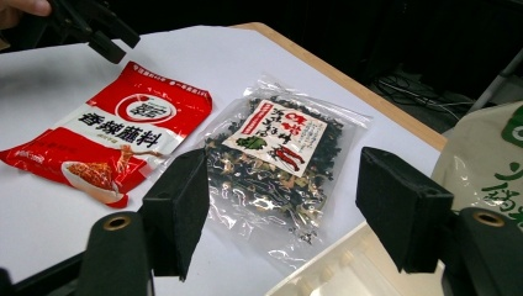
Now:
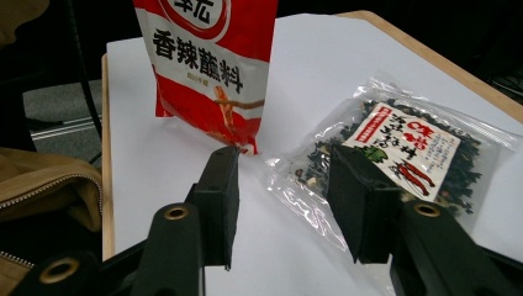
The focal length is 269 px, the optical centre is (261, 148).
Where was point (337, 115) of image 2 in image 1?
[226, 114]
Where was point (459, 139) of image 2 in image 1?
[326, 124]
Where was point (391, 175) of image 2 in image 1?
[269, 158]
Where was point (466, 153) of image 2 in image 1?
[332, 134]
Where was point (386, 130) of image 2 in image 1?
[267, 122]
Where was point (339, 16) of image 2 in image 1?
[233, 28]
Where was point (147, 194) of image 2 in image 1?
[27, 212]
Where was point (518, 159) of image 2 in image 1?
[371, 135]
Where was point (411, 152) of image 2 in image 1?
[287, 137]
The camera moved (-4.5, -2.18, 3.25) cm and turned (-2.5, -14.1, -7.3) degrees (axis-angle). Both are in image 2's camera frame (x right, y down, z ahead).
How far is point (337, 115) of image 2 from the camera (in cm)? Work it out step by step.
Match in image 1: (226, 114)
Lens distortion: small
Corrected for the turn = (226, 114) rotated by (2.5, 14.1, 7.3) degrees = (298, 102)
Parallax in x = 298 - 337 = -39 px
Pixels from centre = 298 - 261 = 37 px
Depth = (focal length * move right - pixels from centre * move ahead) / parallax = (269 * (-4.5) - 37 * 3.25) / (-39) = (-1210.5 - 120.25) / (-39) = -1330.75 / (-39) = 34.1 cm
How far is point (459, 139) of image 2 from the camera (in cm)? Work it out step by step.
Match in image 1: (326, 124)
Lens distortion: small
Corrected for the turn = (326, 124) rotated by (2.5, 14.1, 7.3) degrees = (406, 123)
Parallax in x = 406 - 459 = -53 px
Pixels from centre = 406 - 261 = 145 px
Depth = (focal length * move right - pixels from centre * move ahead) / parallax = (269 * (-4.5) - 145 * 3.25) / (-53) = (-1210.5 - 471.25) / (-53) = -1681.75 / (-53) = 31.7 cm
